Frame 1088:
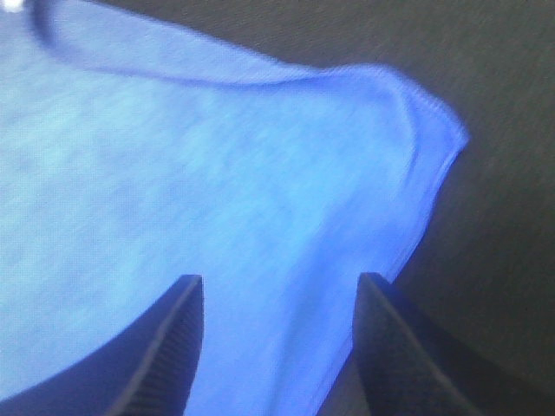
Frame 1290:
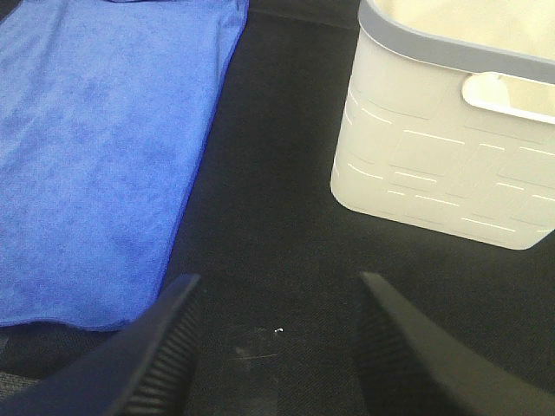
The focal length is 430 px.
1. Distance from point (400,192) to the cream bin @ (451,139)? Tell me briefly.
~7.8 cm
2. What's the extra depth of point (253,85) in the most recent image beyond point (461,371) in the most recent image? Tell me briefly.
49.5 cm behind.
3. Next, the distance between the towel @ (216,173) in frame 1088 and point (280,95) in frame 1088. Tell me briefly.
Straight line: 5.1 cm.
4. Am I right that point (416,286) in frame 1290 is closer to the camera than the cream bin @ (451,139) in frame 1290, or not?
No
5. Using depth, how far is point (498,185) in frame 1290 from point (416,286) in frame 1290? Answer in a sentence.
It comes to 11.5 cm.
